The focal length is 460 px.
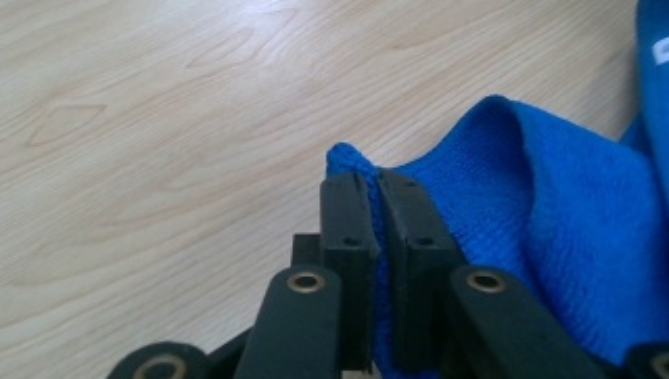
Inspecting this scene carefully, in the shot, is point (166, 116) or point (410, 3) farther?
point (410, 3)

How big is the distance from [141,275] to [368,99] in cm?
10.9

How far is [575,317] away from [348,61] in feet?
0.450

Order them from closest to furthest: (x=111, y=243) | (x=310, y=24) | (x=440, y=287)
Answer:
1. (x=440, y=287)
2. (x=111, y=243)
3. (x=310, y=24)

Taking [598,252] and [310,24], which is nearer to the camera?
[598,252]

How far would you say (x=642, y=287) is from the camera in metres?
0.119

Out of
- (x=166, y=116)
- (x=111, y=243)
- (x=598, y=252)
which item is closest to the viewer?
(x=598, y=252)

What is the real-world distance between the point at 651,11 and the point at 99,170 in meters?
0.234

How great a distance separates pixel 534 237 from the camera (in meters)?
0.116

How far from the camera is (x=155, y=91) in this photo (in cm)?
18.4

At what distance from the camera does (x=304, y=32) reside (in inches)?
8.21

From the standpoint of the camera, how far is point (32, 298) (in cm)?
13.6

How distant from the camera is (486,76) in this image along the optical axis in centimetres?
19.8

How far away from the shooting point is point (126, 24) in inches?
8.14

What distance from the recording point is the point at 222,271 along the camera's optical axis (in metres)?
0.144

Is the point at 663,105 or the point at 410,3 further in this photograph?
the point at 410,3

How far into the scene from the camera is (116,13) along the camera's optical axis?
0.210m

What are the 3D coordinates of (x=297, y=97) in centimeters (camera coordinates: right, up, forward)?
(-1.5, 3.8, 18.6)

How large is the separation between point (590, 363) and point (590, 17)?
0.222m

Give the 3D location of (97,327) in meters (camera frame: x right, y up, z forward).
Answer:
(-0.070, -0.041, 0.132)

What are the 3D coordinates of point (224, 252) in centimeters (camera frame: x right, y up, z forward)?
(-3.6, -2.0, 14.7)

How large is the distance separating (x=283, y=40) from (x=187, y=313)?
0.417 feet

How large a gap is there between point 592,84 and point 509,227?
112 millimetres
